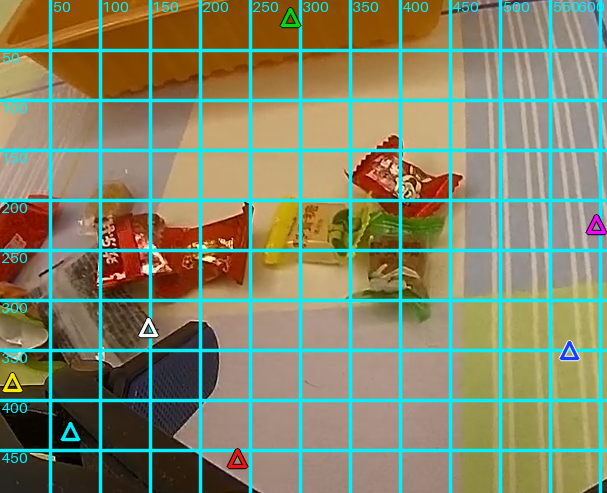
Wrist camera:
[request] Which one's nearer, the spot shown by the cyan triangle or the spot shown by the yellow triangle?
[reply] the spot shown by the cyan triangle
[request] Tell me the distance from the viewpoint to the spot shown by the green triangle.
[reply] 11.5 inches
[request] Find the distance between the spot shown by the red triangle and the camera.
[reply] 8.6 inches
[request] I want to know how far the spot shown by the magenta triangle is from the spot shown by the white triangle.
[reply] 7.1 inches
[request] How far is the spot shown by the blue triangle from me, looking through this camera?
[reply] 7.8 inches
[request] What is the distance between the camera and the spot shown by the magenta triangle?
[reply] 8.7 inches
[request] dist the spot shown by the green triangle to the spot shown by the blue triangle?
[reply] 7.9 inches
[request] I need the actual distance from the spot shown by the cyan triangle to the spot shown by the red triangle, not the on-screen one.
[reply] 5.6 inches
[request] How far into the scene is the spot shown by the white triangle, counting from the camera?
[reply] 9.6 inches
